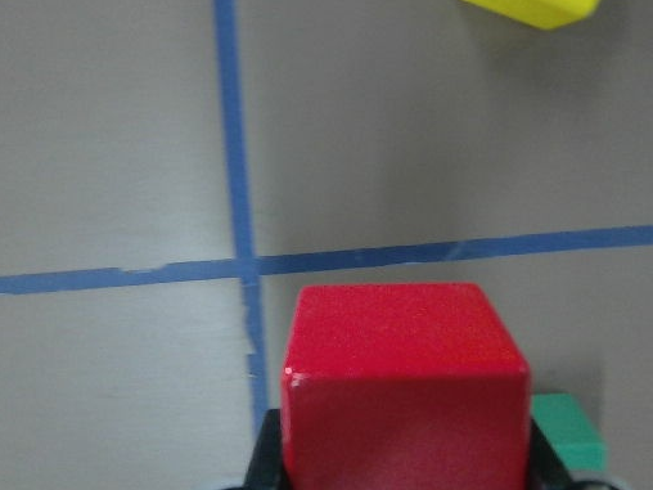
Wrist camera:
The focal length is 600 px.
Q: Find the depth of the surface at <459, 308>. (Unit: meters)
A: 0.140 meters, roughly.
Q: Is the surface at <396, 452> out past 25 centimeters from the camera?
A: no
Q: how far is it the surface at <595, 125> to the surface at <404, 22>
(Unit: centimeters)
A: ~10.3 centimeters
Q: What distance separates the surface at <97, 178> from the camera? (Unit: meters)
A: 0.292 meters or so.
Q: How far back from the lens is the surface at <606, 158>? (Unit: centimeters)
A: Around 28.0 centimeters.
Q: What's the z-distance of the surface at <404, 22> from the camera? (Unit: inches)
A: About 10.6 inches from the camera.
